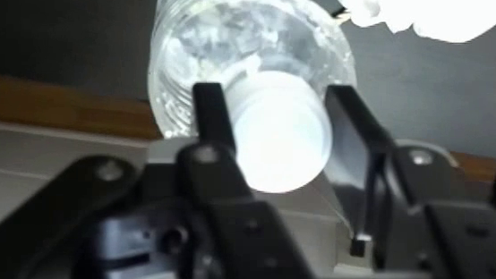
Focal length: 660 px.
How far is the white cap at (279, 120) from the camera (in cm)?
16.9
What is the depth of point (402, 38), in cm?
81.7
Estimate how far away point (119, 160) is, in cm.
12.4
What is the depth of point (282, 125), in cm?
16.5
